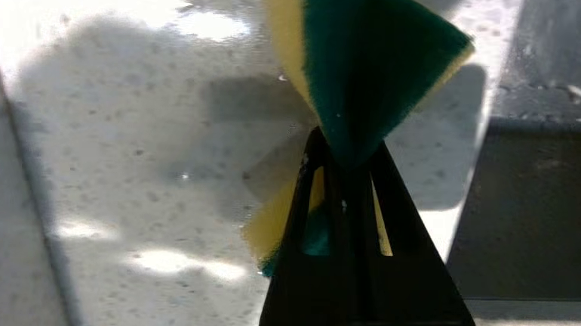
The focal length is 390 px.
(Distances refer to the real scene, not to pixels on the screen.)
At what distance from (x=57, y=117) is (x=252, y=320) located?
4.26 inches

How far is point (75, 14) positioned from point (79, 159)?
0.046m

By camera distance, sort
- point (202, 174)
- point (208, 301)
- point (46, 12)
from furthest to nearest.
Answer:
point (208, 301)
point (202, 174)
point (46, 12)

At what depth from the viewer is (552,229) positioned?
0.242 m

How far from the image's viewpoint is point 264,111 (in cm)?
12.3

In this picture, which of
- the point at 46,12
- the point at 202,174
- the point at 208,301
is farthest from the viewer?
the point at 208,301

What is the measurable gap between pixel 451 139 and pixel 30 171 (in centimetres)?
14.1

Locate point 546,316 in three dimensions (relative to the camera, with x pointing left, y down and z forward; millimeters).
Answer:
(-119, 71, 175)

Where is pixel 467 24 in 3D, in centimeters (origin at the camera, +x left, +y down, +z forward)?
(-5.2, -4.1, 11.0)

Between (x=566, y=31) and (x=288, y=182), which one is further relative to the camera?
(x=566, y=31)

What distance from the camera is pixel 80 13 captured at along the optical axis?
10.9 centimetres

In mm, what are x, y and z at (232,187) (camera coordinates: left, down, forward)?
(20, 8, 136)

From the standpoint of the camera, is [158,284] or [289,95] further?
[158,284]

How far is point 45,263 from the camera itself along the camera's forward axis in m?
0.147

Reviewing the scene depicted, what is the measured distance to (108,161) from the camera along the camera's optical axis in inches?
5.16

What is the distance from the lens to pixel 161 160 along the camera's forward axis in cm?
13.1

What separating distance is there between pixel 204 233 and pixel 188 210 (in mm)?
11

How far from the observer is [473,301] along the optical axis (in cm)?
18.3

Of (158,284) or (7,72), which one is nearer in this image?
(7,72)

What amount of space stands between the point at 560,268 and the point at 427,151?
0.142 metres

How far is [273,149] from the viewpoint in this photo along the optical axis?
12.9 cm

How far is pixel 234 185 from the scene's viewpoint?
0.445 feet

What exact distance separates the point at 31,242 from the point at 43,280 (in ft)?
0.059
